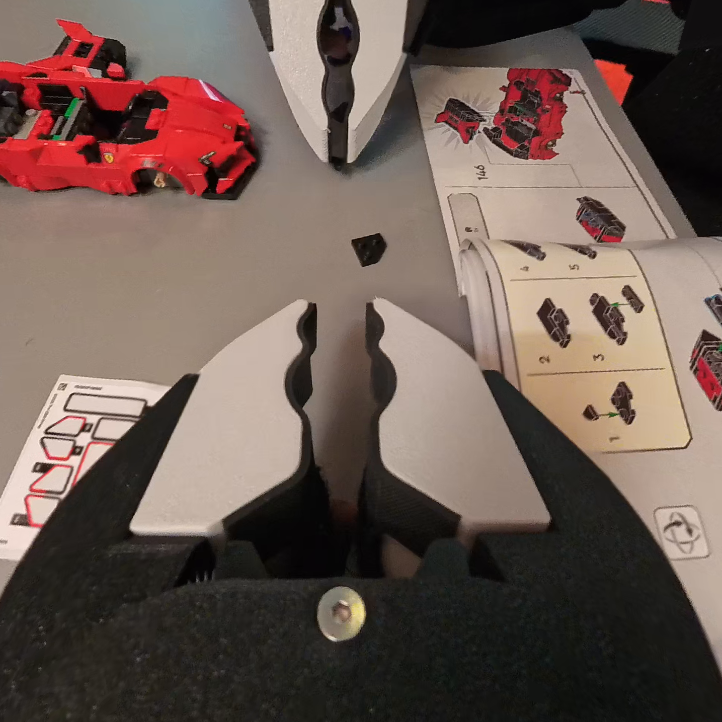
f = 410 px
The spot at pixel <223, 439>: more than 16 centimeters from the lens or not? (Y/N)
N
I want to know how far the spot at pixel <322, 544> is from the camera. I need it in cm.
Roughly 14.8 centimeters.
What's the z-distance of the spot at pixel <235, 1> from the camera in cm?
It's about 29.2 centimeters away.
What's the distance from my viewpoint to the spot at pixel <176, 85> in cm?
About 20.4 centimeters.
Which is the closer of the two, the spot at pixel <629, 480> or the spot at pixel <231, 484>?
The spot at pixel <231, 484> is closer to the camera.
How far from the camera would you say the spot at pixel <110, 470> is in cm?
About 7.2 centimeters from the camera.
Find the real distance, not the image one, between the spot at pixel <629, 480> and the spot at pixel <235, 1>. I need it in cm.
~40.1 centimeters
